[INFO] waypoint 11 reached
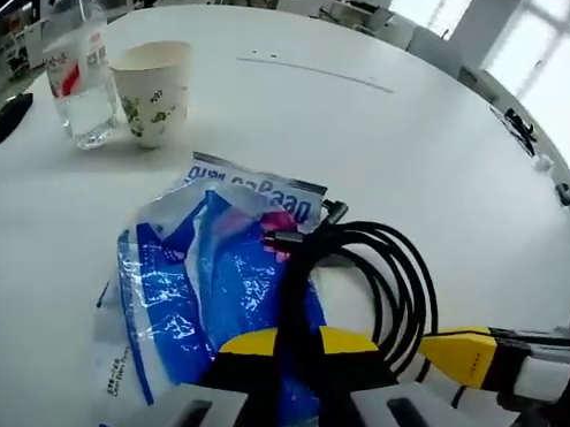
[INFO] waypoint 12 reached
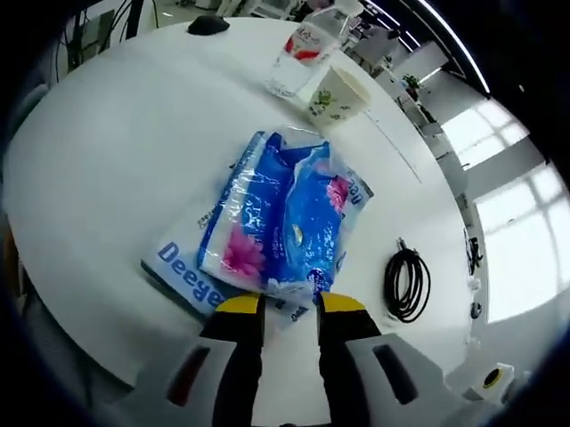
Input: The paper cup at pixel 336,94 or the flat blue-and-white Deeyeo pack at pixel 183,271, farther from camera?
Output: paper cup
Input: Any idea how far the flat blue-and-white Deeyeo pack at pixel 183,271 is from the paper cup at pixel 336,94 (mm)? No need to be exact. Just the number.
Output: 231
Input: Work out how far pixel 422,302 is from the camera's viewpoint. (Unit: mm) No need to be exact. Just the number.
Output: 268
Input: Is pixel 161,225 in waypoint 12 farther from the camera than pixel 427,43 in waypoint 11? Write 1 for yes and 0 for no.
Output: 0
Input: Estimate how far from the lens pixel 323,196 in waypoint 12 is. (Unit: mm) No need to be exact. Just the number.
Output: 166
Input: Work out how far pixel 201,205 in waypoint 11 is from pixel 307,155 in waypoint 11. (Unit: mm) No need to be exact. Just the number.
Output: 123
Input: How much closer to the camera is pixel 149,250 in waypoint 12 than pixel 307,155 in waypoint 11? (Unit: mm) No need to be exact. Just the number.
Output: 119
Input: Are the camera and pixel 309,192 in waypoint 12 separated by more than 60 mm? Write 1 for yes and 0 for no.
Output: 1
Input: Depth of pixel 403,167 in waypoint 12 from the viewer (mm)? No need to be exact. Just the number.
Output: 399
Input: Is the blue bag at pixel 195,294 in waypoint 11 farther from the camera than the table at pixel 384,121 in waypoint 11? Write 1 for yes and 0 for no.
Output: 0
